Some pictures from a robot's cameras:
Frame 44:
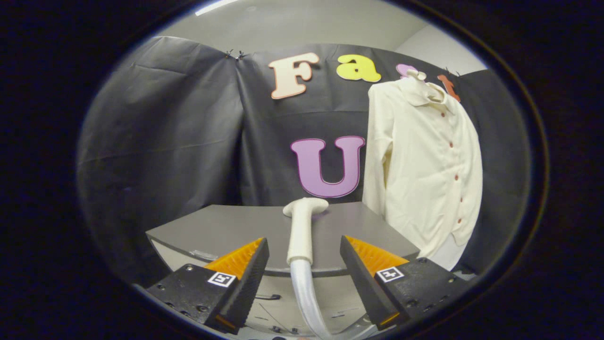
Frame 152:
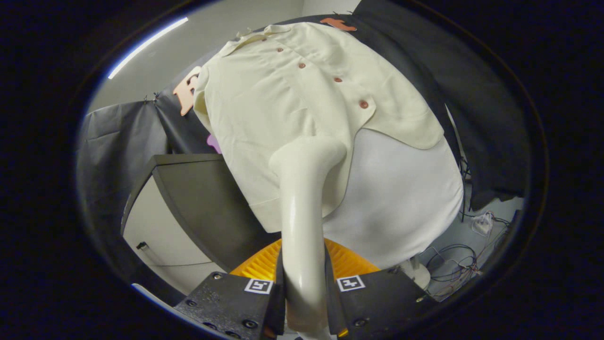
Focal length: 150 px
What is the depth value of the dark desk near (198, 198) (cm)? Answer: 16.2 centimeters
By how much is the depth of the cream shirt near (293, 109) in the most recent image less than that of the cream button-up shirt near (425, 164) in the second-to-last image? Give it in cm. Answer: 4.3 centimeters
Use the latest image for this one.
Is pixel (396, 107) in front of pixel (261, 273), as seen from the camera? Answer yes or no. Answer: no
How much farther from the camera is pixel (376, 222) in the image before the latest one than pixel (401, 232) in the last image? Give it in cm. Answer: 6.3 centimeters
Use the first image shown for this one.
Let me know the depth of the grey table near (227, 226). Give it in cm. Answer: 29.8 centimeters
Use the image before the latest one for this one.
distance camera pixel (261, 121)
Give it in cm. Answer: 64.1 centimeters
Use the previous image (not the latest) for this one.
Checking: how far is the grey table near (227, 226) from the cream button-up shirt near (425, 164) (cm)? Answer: 47.7 centimeters
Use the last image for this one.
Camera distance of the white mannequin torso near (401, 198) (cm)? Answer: 22.1 centimeters
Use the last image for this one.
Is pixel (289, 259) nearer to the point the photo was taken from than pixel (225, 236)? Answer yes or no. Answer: yes
